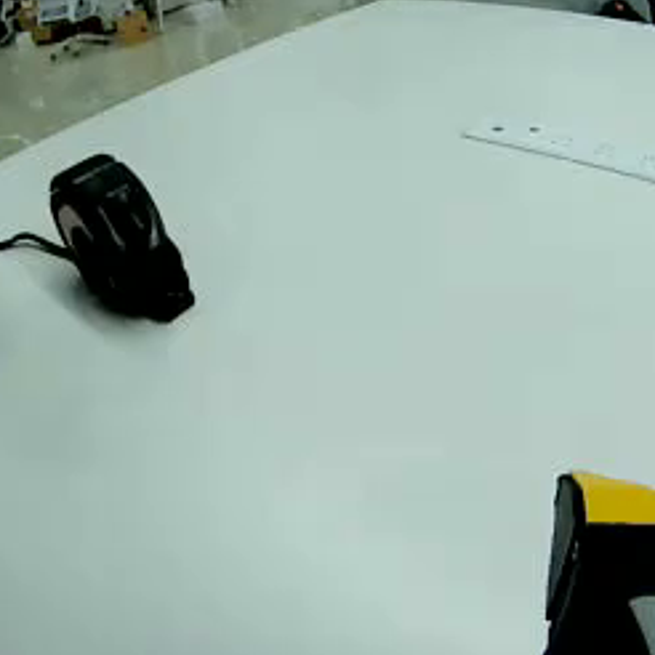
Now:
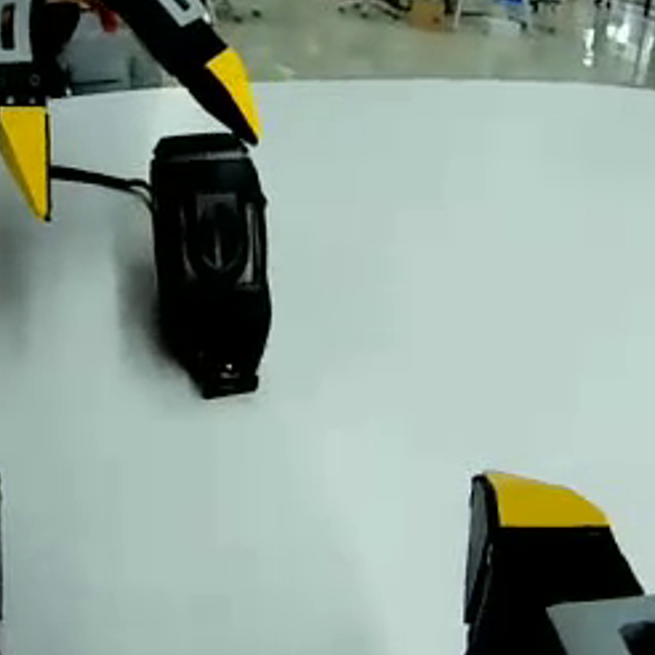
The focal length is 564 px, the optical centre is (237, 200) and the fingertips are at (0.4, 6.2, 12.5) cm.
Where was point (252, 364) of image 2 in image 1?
[186, 286]
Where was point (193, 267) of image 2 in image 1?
[122, 239]
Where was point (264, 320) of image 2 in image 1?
[178, 258]
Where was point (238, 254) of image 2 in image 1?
[146, 218]
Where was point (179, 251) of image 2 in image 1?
[109, 233]
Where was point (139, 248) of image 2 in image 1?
[61, 273]
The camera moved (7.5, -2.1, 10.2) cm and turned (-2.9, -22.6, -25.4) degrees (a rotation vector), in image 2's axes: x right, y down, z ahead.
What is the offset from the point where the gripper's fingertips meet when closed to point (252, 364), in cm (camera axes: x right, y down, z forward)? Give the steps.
Match in image 1: (186, 286)
Lens distortion: small
Without the rotation = (186, 286) rotated by (2.9, 22.6, 25.4) degrees = (379, 279)
Shift in x = 379 - 252 = 127 px
Pixels from centre = 379 - 237 = 142 px
Depth = (focal length * move right - pixels from centre * move ahead) / shift = (564 * 7.5 - 142 * 10.2) / 127 = (4230 - 1448.4) / 127 = 2781.6 / 127 = 21.9 cm
Right of the camera ~ 0.6 cm
Down from the camera ~ 6.6 cm
From the fingertips = (right, down, depth) - fingertips = (0.6, 6.6, 21.9) - (0.4, 6.2, 12.5) = (0.2, 0.4, 9.4) cm
Is that point where the fingertips would close? no
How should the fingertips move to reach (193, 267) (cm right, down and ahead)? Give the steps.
Match in image 1: (122, 239)
Lens distortion: small
Without the rotation = (122, 239) rotated by (2.9, 22.6, 25.4) degrees = (341, 207)
Shift in x = 341 - 193 = 148 px
Pixels from centre = 341 - 237 = 104 px
Depth = (focal length * move right - pixels from centre * move ahead) / shift = (564 * 7.5 - 104 * 10.2) / 148 = (4230 - 1060.8) / 148 = 3169.2 / 148 = 21.4 cm
Right of the camera = (x - centre x) * depth / focal length = (193 - 237) * 21.4 / 564 = -1.7 cm
Down from the camera = (y - centre y) * depth / focal length = (267 - 200) * 21.4 / 564 = 2.5 cm
From the fingertips = (right, down, depth) - fingertips = (-1.7, 2.5, 21.4) - (0.4, 6.2, 12.5) = (-2.1, -3.7, 8.9) cm
Is that point where the fingertips would close? no
